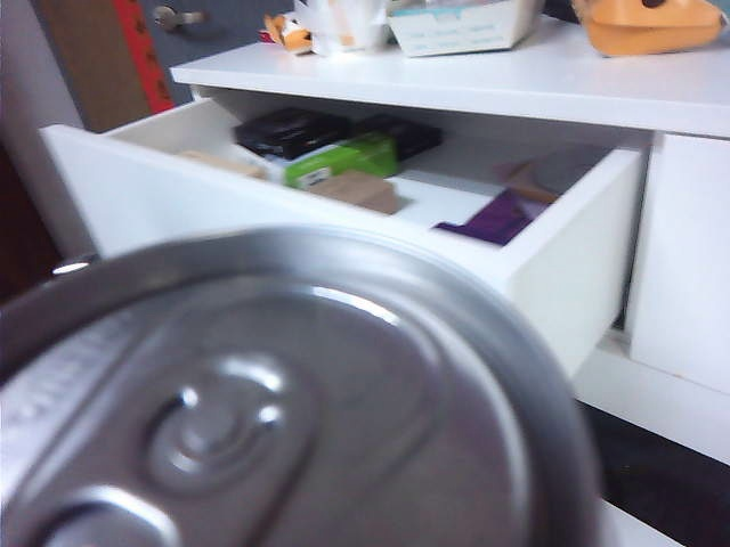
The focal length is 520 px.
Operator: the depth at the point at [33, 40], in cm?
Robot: 167 cm
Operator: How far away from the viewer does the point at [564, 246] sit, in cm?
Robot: 30 cm
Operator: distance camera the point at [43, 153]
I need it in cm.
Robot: 194 cm
